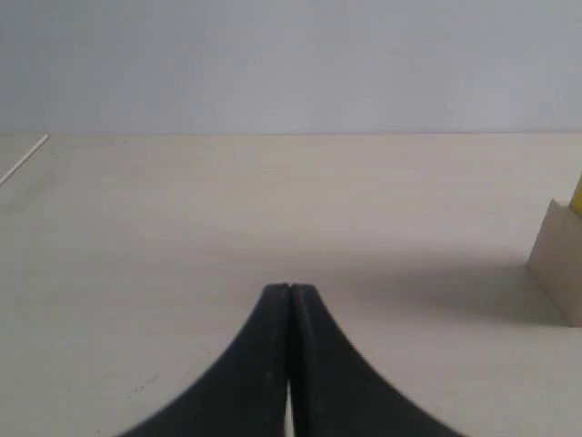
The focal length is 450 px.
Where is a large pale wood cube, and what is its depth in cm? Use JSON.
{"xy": [555, 263], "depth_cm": 40.3}
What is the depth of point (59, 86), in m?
0.643
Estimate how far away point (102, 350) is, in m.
0.361
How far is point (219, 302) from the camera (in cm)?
40.2
